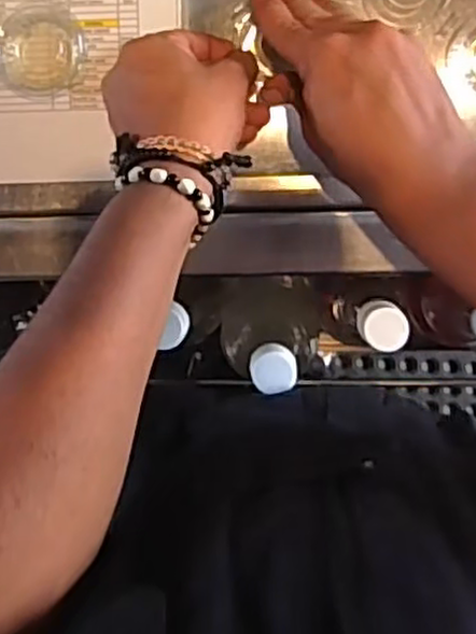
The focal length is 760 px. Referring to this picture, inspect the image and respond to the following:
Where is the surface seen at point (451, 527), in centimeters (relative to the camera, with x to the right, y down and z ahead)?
(8.5, 8.1, 34.5)

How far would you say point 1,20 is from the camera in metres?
0.450

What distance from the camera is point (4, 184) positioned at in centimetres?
47.3

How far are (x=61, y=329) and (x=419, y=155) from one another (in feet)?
0.630

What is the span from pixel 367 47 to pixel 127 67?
130 mm

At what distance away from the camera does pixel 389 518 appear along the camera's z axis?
33.1 centimetres

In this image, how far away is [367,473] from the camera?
367mm

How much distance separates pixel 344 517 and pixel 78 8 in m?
0.328

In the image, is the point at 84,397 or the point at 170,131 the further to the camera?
the point at 170,131

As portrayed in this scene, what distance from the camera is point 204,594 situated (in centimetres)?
30.5

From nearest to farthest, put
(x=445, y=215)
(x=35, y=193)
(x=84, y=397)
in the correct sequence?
(x=84, y=397), (x=445, y=215), (x=35, y=193)

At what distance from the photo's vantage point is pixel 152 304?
14.19 inches

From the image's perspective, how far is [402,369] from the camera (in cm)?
62.6

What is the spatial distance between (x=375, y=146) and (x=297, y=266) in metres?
0.120

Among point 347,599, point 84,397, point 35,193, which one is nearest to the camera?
point 347,599

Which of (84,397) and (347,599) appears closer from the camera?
(347,599)

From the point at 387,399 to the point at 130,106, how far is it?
11.47 inches

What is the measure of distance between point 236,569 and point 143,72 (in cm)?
23.9

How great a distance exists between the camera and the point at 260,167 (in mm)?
497

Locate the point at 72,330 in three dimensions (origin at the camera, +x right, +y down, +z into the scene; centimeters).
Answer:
(-7.2, 0.5, 33.5)

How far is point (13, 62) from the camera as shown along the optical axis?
17.75 inches

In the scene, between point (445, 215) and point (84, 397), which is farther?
point (445, 215)

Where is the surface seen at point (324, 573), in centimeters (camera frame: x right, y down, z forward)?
(3.0, 8.8, 30.8)
